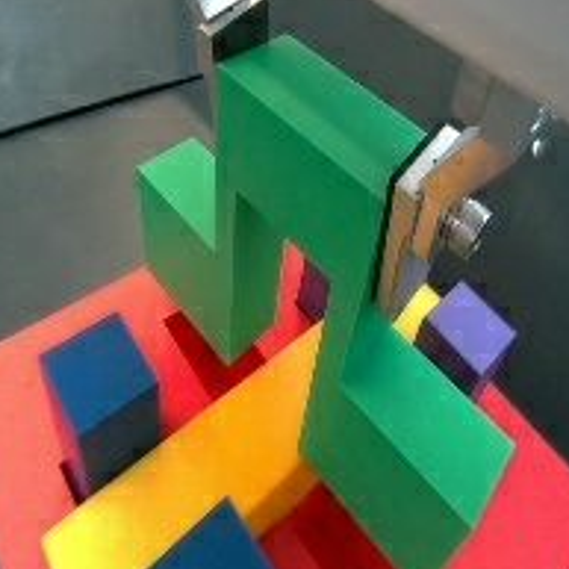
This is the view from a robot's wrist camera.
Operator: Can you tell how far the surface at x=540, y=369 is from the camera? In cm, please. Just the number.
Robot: 30.4
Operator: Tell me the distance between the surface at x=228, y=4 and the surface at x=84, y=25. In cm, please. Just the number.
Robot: 36.6
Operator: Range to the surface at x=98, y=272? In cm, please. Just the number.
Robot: 32.9
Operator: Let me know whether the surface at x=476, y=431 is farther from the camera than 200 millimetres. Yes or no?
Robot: no
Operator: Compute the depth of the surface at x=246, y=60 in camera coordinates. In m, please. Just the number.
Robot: 0.135
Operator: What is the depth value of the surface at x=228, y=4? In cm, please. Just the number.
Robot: 13.3
